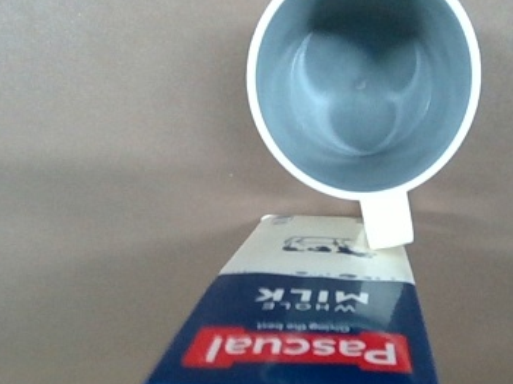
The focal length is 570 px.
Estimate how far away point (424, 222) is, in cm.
30.1
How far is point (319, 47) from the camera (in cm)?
27.6
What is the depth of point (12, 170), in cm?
30.7
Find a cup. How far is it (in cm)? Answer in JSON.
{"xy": [364, 78], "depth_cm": 28.0}
